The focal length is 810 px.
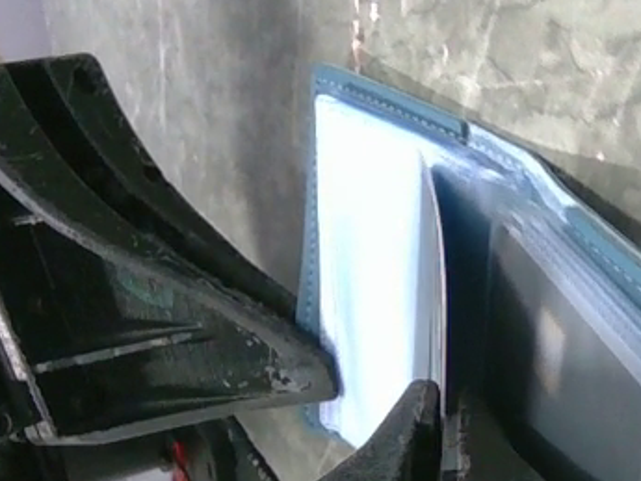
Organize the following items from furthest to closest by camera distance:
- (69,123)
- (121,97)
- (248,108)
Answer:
(121,97) > (248,108) > (69,123)

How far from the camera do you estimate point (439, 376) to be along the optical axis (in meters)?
0.164

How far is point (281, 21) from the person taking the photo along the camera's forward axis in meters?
0.238

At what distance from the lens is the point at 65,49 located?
592mm

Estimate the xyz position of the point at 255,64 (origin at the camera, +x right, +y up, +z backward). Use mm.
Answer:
(-19, 54, -264)

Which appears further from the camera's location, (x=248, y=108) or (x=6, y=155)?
(x=248, y=108)

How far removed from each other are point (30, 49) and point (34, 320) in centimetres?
47.8

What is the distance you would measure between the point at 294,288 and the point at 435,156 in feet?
0.397

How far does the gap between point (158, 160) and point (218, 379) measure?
20.2 cm

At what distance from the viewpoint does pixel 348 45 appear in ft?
0.657

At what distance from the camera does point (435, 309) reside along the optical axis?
0.534 feet

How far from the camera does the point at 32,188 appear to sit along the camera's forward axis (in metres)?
0.216

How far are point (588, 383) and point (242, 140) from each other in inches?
7.43

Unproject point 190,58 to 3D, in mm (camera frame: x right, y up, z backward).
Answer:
(-47, 68, -326)

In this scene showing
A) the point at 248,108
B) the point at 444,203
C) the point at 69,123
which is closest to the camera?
the point at 444,203

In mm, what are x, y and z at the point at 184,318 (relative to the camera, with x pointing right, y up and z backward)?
(-35, -21, -225)

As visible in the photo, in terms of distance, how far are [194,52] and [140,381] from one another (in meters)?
0.140

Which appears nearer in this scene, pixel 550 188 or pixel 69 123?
pixel 550 188

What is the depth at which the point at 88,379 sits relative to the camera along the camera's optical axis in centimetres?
23.1

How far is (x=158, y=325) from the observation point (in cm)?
22.8

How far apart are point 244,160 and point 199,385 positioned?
0.091 m

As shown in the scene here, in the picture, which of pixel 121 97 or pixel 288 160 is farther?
pixel 121 97

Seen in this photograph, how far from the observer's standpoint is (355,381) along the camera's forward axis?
20.9 centimetres
